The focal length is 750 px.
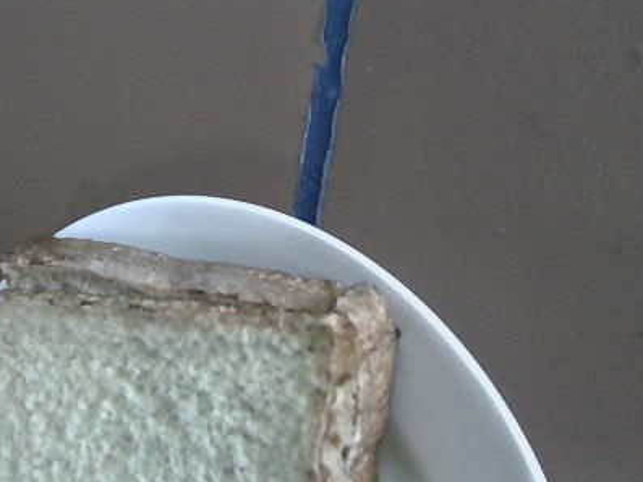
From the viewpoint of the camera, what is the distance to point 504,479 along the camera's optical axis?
6.56 inches

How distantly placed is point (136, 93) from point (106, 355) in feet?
0.362

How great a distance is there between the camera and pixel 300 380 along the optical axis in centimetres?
16.0

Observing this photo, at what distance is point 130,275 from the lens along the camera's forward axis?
0.192 meters

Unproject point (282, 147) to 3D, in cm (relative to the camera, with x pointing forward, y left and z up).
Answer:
(22.6, 1.2, 2.8)

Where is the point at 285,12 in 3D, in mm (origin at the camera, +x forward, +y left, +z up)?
(227, 11, 70)

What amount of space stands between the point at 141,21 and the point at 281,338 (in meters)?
0.143

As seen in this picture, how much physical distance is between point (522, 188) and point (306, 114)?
0.066 meters

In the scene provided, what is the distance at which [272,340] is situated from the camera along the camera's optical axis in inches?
6.33

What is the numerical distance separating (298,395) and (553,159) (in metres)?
0.089

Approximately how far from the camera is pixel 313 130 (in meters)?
0.221

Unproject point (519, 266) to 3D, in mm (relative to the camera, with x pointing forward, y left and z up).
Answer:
(196, -50, -6)

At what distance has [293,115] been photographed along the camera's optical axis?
0.737 feet

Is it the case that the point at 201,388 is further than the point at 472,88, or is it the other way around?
the point at 472,88

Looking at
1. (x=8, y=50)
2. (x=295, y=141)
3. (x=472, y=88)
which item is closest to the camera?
(x=472, y=88)

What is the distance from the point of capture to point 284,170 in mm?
225

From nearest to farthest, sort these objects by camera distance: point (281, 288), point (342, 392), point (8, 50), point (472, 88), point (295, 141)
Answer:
point (342, 392), point (281, 288), point (472, 88), point (295, 141), point (8, 50)

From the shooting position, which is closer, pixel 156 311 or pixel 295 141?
pixel 156 311

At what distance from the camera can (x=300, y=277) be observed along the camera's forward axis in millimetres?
186

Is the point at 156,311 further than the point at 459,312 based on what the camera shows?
No

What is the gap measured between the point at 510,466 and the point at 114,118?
0.554 ft

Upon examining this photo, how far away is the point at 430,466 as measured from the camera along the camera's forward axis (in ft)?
0.594

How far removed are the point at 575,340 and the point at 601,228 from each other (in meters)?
0.028
